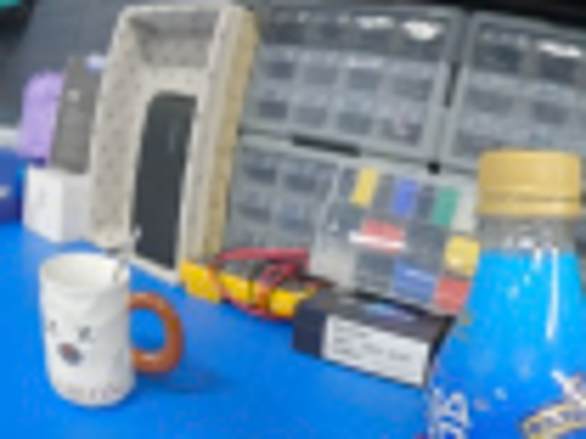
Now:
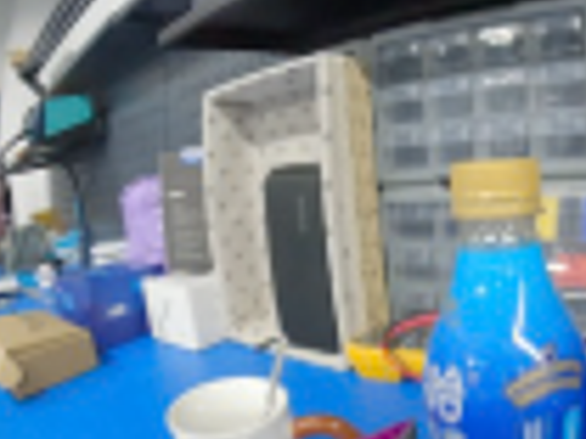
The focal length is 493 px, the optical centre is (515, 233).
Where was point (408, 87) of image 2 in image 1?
[287, 49]
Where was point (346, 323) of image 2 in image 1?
[185, 243]
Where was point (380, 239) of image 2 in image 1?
[229, 175]
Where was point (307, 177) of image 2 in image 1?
[184, 106]
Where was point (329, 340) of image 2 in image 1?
[167, 256]
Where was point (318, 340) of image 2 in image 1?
[158, 254]
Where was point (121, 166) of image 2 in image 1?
[31, 55]
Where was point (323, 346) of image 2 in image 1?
[162, 260]
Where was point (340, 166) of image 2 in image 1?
[214, 103]
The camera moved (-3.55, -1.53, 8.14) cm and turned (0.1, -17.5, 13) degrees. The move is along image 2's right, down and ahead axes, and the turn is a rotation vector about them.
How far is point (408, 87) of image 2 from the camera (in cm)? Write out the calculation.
In image 1: (287, 49)
Lens distortion: too large to triangulate
Depth ≈ 53.3 cm
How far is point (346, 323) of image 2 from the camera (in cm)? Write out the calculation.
In image 1: (185, 243)
Lens distortion: too large to triangulate
Depth ≈ 50.3 cm
